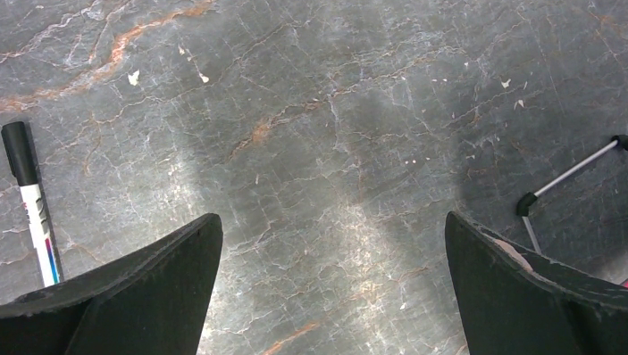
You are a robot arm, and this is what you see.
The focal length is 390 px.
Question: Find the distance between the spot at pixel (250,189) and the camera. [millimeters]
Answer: I'd say 305 millimeters.

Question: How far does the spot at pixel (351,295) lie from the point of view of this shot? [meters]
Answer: Roughly 0.334 meters.

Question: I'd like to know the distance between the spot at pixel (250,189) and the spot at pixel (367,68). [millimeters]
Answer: Somewhere around 137 millimeters.

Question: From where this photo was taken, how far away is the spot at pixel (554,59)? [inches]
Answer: 14.1 inches from the camera.

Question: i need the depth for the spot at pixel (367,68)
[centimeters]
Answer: I'd say 31.7 centimeters.

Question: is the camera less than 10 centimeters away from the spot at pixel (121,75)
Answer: Nope

